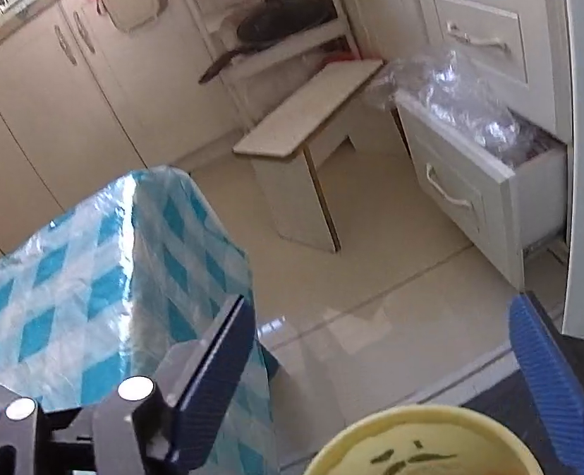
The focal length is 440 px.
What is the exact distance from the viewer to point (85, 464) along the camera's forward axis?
0.240 ft

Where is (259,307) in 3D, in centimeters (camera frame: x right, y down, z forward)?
(-7.0, 14.7, 91.0)

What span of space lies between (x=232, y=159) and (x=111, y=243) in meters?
1.03

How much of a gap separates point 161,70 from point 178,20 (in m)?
0.16

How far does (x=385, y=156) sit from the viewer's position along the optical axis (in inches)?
43.17

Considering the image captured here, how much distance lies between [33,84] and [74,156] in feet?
0.93

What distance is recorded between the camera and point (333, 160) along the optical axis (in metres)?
1.18

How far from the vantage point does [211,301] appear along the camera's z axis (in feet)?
1.92

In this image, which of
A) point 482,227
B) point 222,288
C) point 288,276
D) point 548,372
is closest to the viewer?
point 548,372

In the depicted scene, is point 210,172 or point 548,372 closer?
point 548,372

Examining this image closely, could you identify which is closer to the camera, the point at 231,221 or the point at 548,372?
the point at 548,372

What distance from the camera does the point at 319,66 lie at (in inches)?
42.94

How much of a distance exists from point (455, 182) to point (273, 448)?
45.8cm

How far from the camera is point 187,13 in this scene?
114.6cm

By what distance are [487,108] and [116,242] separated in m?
0.50

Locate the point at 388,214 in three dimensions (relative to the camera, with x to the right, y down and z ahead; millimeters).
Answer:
(212, -49, 937)

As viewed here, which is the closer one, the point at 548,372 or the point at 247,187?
the point at 548,372

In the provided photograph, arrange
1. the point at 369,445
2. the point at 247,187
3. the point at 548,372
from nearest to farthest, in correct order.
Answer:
the point at 548,372, the point at 369,445, the point at 247,187

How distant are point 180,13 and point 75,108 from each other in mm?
451

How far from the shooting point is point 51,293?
1.405ft

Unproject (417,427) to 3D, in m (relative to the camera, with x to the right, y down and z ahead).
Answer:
(0.113, 0.188, 0.382)

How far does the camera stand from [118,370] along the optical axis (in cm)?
29.7

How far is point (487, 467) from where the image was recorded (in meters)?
0.41
